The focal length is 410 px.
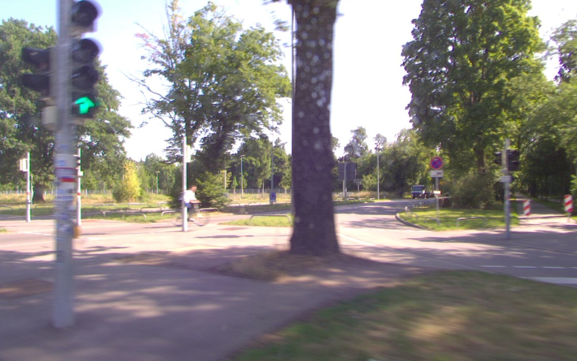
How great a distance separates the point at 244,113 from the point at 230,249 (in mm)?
16373

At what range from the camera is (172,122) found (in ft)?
92.2

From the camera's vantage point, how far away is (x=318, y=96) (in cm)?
775

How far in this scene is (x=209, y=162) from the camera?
2732 cm

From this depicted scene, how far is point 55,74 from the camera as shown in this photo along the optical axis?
4.45 metres

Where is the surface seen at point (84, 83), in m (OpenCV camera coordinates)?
(-2.11, -0.97, 4.18)

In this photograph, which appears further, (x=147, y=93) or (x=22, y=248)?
(x=147, y=93)

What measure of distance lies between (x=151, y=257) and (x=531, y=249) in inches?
432

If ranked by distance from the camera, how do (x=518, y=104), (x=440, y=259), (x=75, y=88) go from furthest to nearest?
(x=518, y=104) > (x=440, y=259) > (x=75, y=88)

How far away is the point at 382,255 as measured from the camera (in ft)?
31.1

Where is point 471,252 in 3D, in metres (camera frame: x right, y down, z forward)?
(4.95, 1.87, 11.02)

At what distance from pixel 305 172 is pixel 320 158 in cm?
40

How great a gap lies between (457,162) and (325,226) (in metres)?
40.8

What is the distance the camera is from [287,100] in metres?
31.8

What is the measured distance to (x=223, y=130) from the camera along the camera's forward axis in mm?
26573

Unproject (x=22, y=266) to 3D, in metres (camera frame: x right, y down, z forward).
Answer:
(-5.10, 1.58, 7.71)

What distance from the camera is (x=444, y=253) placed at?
10353 mm

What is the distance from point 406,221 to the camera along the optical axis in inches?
867

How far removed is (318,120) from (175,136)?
21.5 m

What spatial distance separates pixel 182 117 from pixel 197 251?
2011cm

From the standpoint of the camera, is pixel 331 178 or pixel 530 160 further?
pixel 530 160

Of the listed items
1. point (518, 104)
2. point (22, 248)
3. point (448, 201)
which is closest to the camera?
point (22, 248)

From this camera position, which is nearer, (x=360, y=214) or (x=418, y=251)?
(x=418, y=251)
